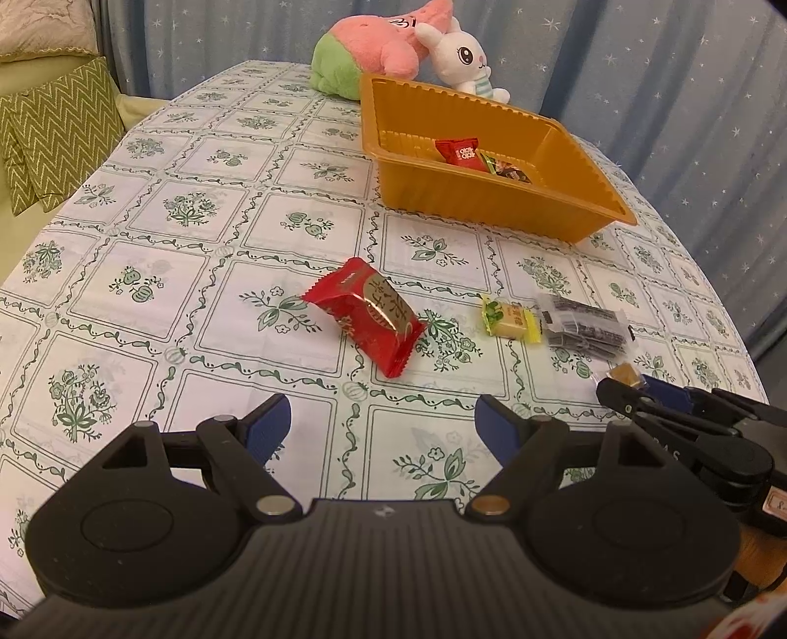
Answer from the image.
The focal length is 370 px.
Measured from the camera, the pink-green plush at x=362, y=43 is 16 inches away.
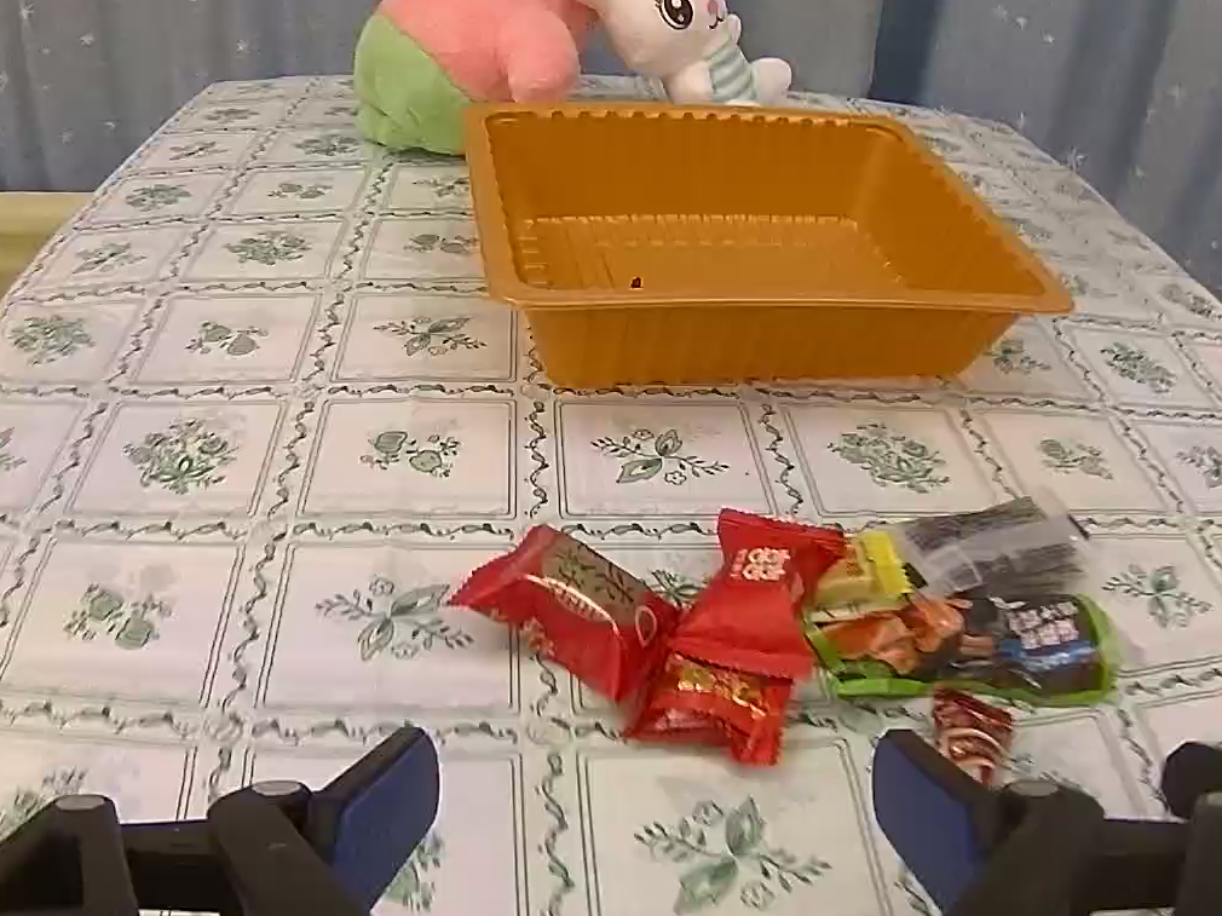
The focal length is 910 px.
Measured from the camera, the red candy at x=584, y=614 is 11 inches away.
